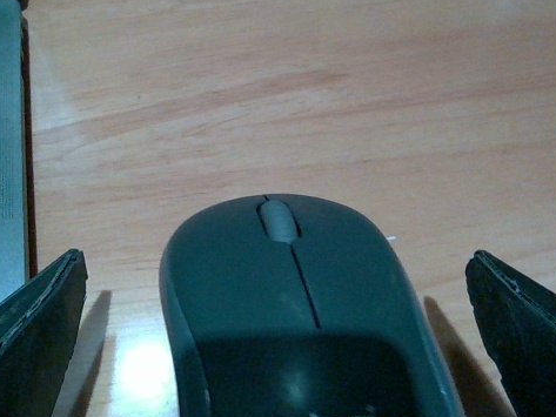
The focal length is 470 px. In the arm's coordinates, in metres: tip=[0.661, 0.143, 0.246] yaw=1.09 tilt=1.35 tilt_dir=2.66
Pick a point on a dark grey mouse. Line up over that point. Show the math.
Dark grey mouse: at (299, 329)
Where the gripper would land: (271, 268)
Offset right in the image ≈ 0.004 m
Offset up in the image ≈ -0.015 m
Image right, in the arm's axes = (cos(yaw), sin(yaw)) = (cos(1.09), sin(1.09)) = (0.462, 0.887)
Image up, in the arm's axes = (-sin(yaw), cos(yaw)) = (-0.887, 0.462)
Move = offset right * image right + offset up * image up = 0.004 * (0.462, 0.887) + (-0.015) * (-0.887, 0.462) = (0.015, -0.003) m
New position = tip + move = (0.661, 0.143) + (0.015, -0.003) = (0.676, 0.140) m
Distance to move = sqrt(0.015^2 + (-0.003)^2) = 0.015 m
Lined up before the move (within 0.02 m)? 0.015 < 0.02, so yes
